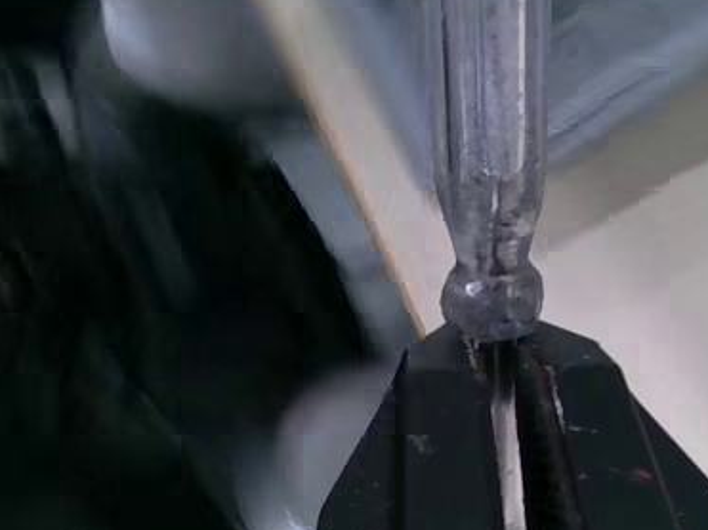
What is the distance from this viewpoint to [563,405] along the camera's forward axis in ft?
0.23

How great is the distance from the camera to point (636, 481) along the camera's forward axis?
61 millimetres

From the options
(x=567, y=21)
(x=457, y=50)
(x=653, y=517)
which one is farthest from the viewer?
(x=567, y=21)

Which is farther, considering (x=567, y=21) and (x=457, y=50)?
(x=567, y=21)

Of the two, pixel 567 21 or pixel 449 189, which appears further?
pixel 567 21

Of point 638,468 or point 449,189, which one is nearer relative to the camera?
point 638,468

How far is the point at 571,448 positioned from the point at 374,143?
170 mm

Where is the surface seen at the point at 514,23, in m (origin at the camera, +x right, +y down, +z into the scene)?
(0.016, -0.025, 0.076)

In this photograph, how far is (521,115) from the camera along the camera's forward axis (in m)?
0.08

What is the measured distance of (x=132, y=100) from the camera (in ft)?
1.19

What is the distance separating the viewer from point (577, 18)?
0.17 m

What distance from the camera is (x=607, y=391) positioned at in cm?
6.9

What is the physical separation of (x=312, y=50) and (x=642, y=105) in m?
0.12

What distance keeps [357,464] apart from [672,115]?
0.13 metres

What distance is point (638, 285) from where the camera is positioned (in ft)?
0.56

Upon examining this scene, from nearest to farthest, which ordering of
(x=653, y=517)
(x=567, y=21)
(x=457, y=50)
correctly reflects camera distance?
1. (x=653, y=517)
2. (x=457, y=50)
3. (x=567, y=21)

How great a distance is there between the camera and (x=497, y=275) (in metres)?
0.09

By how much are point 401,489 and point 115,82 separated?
1.120ft

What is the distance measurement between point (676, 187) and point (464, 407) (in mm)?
116

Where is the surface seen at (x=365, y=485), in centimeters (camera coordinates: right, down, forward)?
(0.1, 1.9, 6.5)

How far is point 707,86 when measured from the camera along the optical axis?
0.505 feet

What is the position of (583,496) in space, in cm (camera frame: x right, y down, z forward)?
(1.9, 1.9, 6.0)

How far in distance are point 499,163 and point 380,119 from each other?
14.5cm
